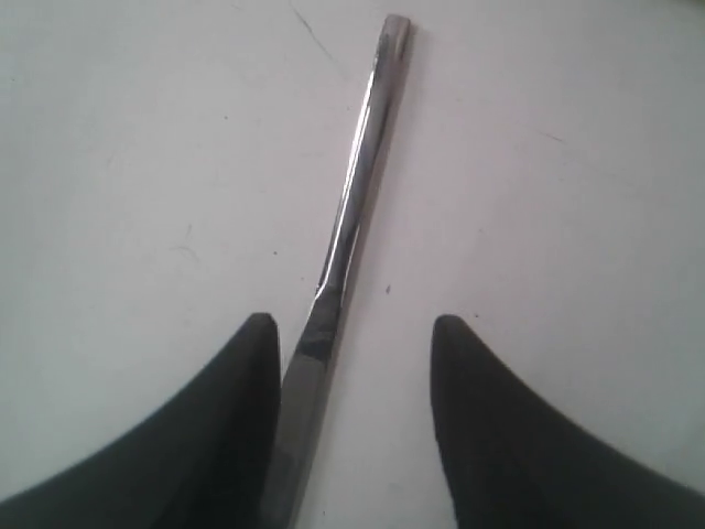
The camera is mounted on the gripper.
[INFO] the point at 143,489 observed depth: 7.0 cm
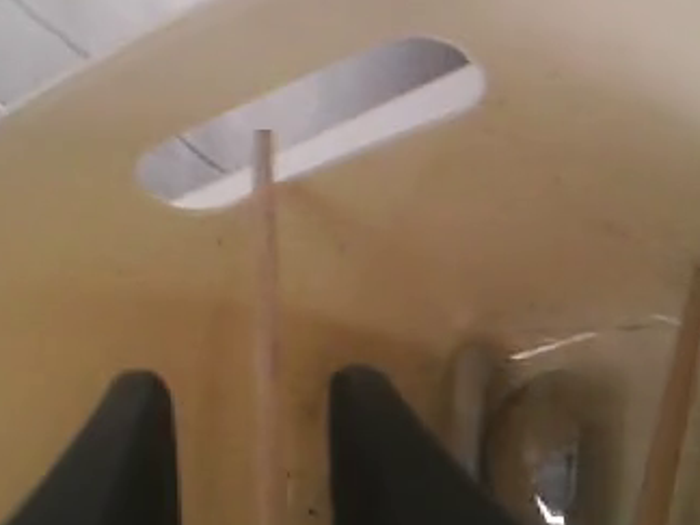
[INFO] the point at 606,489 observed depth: 25.2 cm
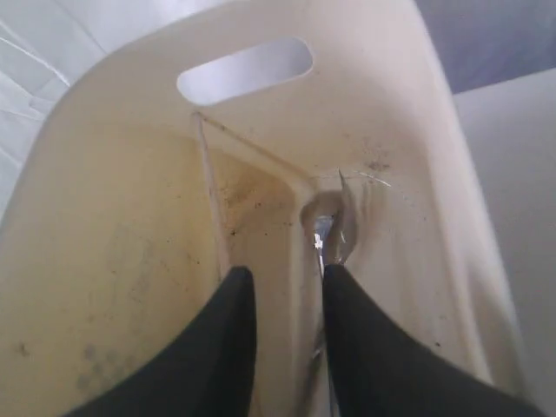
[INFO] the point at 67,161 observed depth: 20.6 cm
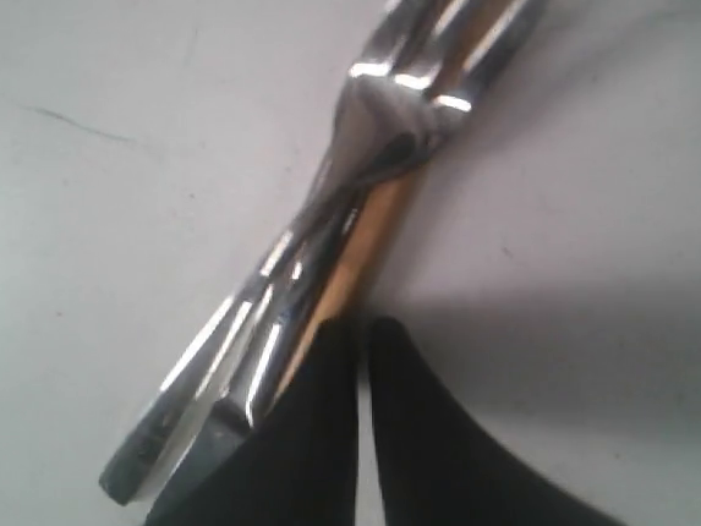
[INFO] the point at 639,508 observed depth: 12.2 cm
